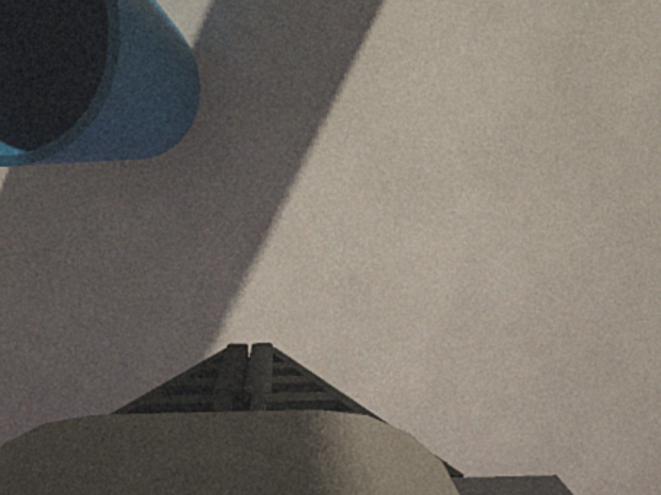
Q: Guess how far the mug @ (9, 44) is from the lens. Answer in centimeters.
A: Maybe 16 cm.
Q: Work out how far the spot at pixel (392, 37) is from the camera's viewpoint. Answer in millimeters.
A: Somewhere near 215 mm.
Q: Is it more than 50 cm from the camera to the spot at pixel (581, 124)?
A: No
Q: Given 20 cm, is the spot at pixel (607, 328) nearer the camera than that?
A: No
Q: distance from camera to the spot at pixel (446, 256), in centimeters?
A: It's roughly 25 cm from the lens.
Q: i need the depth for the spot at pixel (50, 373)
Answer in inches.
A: 9 in.
